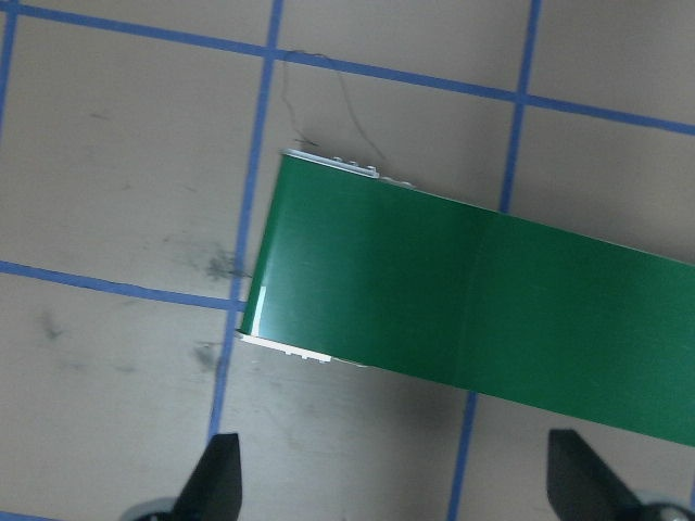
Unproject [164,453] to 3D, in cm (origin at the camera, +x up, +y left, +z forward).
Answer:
(-18.7, 18.1, 48.5)

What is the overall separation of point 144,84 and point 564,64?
1.317ft

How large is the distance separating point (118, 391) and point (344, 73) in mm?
373

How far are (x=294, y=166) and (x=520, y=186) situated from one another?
225mm

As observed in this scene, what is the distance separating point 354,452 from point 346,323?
6.08 inches

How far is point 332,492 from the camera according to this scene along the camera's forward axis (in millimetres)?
492

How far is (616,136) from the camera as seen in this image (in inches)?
19.31

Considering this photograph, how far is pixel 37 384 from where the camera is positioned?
47.8 centimetres

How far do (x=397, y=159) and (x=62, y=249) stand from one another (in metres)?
0.33

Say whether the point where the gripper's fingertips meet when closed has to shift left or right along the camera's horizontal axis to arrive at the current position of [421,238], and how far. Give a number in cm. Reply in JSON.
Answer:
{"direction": "right", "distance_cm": 4.6}

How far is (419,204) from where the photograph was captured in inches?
16.39

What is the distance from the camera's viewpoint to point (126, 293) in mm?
478

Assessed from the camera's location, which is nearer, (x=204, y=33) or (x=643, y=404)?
(x=643, y=404)

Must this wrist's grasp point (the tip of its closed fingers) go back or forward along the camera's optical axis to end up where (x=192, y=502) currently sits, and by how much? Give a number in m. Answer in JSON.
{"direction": "back", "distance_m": 0.049}

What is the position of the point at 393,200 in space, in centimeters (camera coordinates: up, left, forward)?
(4.9, -3.4, 41.5)

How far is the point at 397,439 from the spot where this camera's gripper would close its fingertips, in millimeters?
354

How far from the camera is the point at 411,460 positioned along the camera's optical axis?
0.49 m

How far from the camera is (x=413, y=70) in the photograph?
0.48m

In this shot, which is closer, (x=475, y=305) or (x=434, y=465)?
(x=475, y=305)

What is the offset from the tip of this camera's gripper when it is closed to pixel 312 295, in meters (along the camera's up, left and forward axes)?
(0.029, 0.045, 0.254)

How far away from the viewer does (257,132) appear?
1.567ft

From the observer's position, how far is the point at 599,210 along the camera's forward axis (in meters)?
0.49

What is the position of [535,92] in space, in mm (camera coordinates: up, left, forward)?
(162, -178, 486)

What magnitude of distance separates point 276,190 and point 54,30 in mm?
273

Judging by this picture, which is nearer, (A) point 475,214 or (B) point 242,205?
(A) point 475,214
